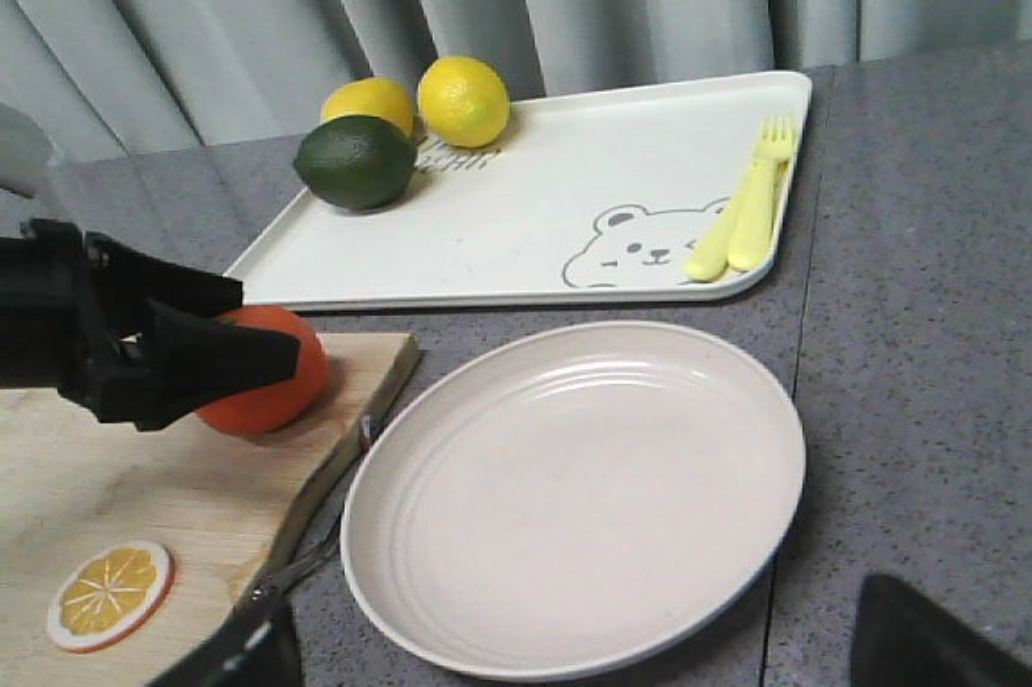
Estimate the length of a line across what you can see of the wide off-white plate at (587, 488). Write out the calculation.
True span ≈ 18.8 cm
Edge pixels: (356, 598), (793, 404)
Span in the image = √((793 − 356)² + (598 − 404)²) = 478 px
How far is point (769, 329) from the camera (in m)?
0.442
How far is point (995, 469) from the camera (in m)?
0.341
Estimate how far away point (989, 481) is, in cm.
33.7
